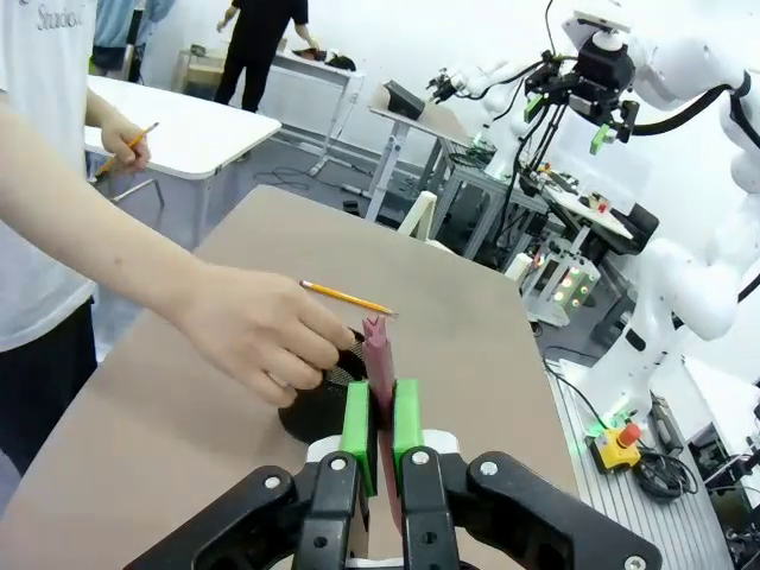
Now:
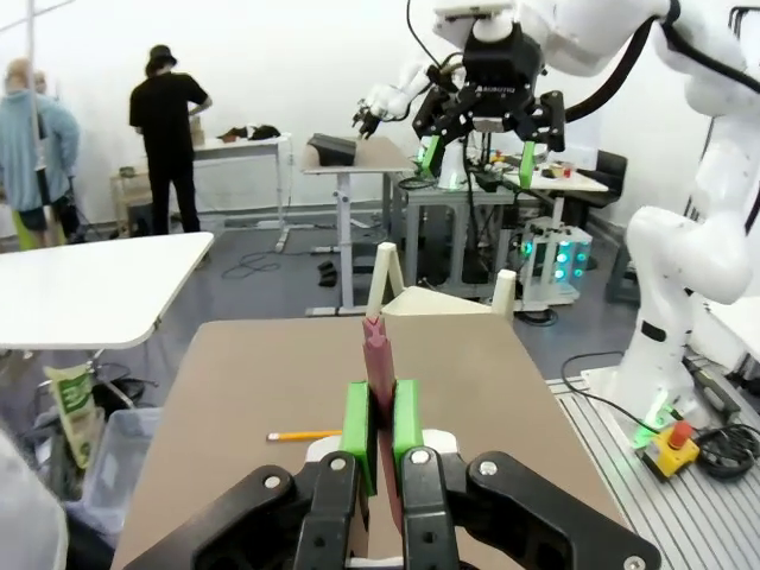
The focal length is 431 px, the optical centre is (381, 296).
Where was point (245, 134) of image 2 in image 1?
[322, 58]
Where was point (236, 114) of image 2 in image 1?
[319, 37]
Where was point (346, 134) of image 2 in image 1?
[416, 94]
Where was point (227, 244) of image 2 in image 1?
[266, 150]
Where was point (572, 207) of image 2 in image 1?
[593, 244]
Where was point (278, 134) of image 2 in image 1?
[353, 69]
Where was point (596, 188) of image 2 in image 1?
[622, 232]
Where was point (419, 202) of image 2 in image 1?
[462, 178]
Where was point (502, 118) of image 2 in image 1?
[592, 103]
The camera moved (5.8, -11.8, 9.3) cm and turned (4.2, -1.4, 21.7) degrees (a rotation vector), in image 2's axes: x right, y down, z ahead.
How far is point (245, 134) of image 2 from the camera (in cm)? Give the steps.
Match in image 1: (322, 58)
Lens distortion: too large to triangulate
Depth ≈ 300.3 cm
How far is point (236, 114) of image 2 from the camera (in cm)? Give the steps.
Match in image 1: (319, 37)
Lens distortion: too large to triangulate
Depth ≈ 339.5 cm
